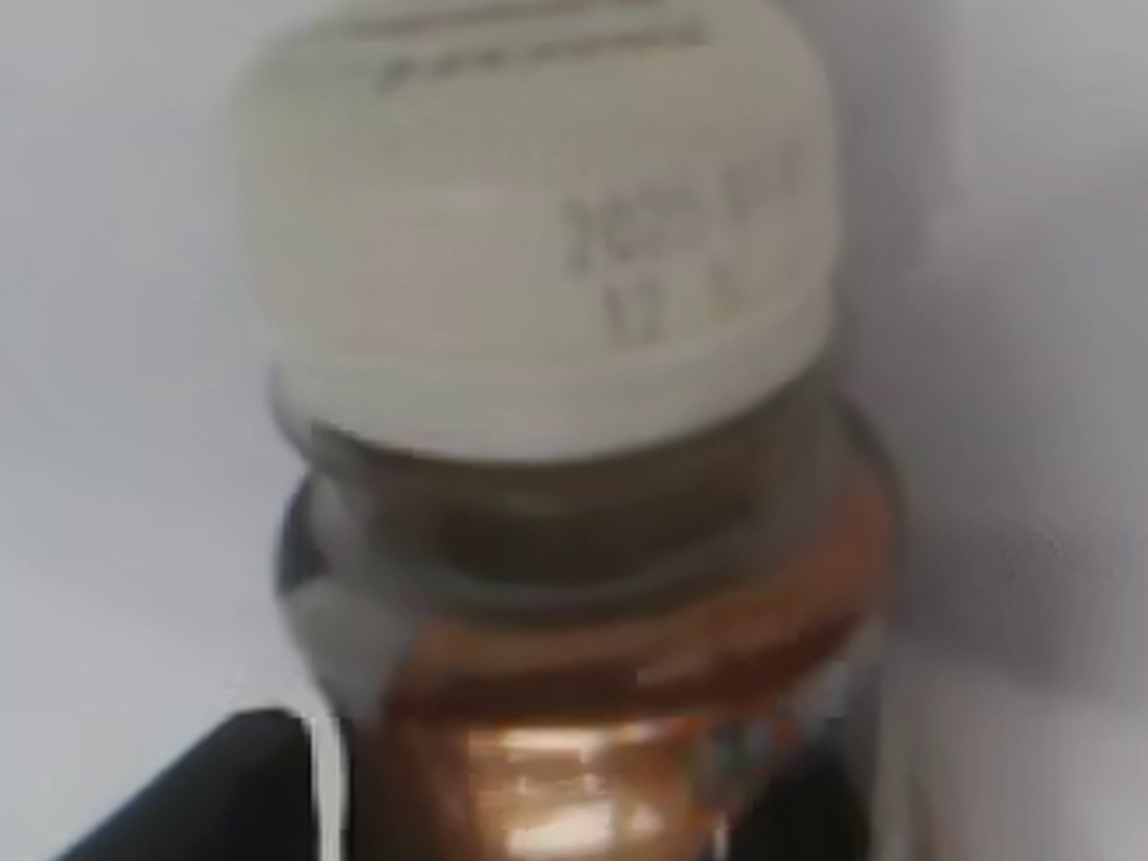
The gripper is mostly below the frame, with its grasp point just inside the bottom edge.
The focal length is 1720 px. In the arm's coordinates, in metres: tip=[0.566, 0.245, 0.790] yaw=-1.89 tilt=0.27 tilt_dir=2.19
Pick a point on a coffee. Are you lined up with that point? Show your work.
Coffee: at (593, 757)
Going straight down, the gripper lands at: (785, 836)
Error right in the picture ≈ -0.009 m
Error up in the picture ≈ 0.022 m
Picture right, in the arm's axes = (cos(yaw), sin(yaw)) = (cos(-1.89), sin(-1.89)) = (-0.314, -0.949)
Picture up, in the arm's axes = (-sin(yaw), cos(yaw)) = (0.949, -0.314)
Move = error right × picture right + error up × picture up = -0.009 × (-0.314, -0.949) + 0.022 × (0.949, -0.314) = (0.024, 0.002) m
Target = tip + move = (0.566, 0.245) + (0.024, 0.002) = (0.590, 0.247) m
Length of the move = √(0.024² + 0.002²) = 0.024 m
Lined up (within 0.02 m)? 0.024 ≥ 0.02, so no
